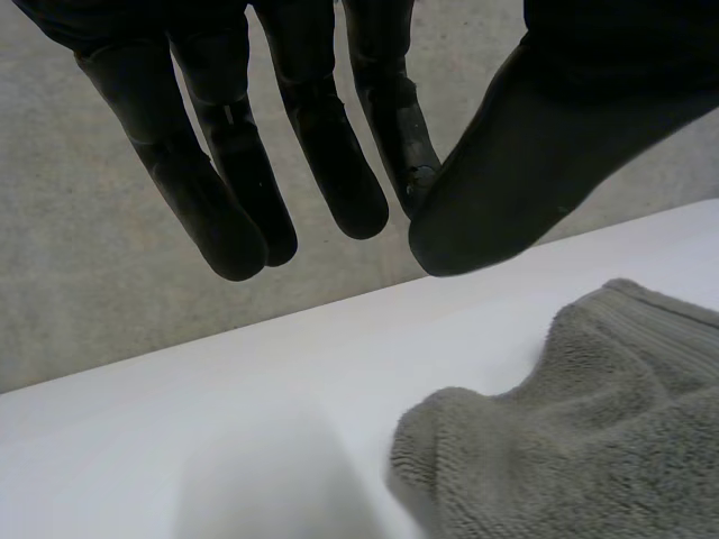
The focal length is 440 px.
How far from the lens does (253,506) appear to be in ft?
0.91

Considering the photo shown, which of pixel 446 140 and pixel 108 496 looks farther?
pixel 446 140

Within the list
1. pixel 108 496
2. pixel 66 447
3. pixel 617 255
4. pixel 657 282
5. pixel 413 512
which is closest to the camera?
pixel 413 512

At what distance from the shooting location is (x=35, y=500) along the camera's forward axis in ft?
1.04

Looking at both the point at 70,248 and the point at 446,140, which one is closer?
the point at 70,248

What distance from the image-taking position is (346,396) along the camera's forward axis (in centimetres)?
38.3

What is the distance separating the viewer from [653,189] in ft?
2.52

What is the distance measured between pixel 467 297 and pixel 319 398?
257 mm

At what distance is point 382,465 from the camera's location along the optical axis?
296 millimetres

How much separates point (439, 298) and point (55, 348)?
49.0 centimetres

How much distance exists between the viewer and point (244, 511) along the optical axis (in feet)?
0.90

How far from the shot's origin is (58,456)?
0.37 metres

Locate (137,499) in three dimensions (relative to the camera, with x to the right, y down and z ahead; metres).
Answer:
(-0.153, 0.155, 0.300)

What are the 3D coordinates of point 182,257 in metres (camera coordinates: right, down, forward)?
(-0.231, -0.020, 0.571)

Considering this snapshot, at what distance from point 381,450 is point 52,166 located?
496 millimetres

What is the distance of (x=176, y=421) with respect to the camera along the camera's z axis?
388mm

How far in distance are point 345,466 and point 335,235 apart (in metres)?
0.37

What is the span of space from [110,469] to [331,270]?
366 millimetres

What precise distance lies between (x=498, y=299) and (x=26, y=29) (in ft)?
2.02

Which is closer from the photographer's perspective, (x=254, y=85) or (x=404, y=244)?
(x=254, y=85)

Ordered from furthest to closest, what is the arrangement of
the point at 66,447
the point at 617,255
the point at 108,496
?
1. the point at 617,255
2. the point at 66,447
3. the point at 108,496

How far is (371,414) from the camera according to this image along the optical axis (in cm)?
35.2

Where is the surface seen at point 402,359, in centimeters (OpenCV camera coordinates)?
(4.1, 8.5, 43.2)
